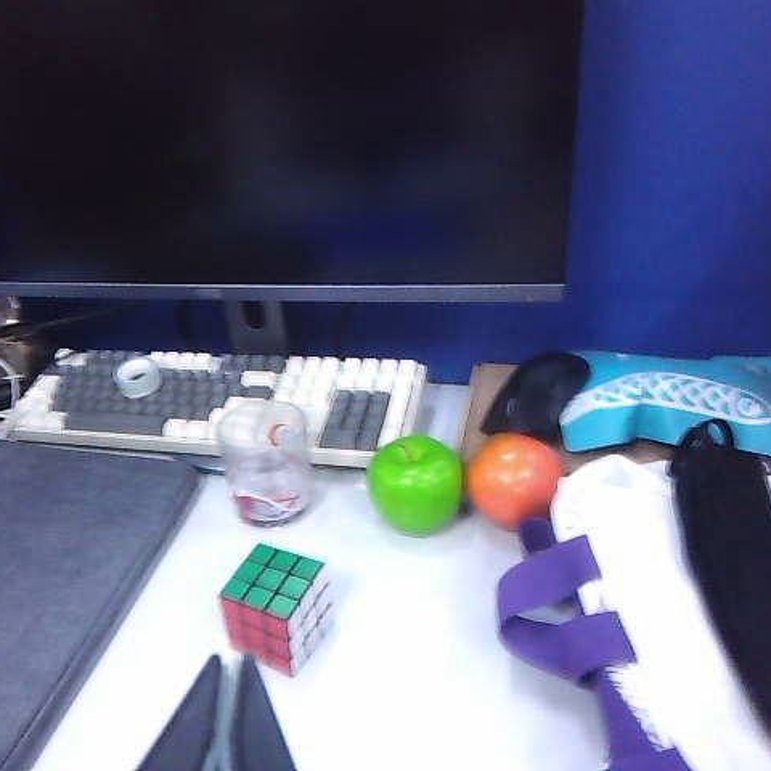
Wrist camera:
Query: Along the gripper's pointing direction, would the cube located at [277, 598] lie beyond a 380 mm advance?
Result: no
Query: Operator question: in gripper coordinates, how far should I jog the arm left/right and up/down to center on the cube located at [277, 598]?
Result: left 11 mm; down 299 mm
